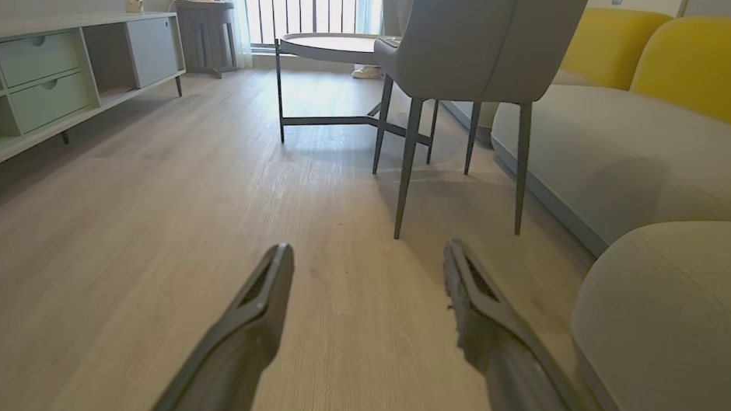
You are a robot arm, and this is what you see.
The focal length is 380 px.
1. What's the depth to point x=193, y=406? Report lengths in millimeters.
71 mm
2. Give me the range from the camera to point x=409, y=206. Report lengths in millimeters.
1352 mm
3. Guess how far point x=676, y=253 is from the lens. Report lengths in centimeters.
51.1 cm
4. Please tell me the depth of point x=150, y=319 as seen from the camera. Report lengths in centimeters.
85.5 cm
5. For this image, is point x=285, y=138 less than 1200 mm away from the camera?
no
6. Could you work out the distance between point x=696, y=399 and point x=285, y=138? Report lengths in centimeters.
185.2 cm
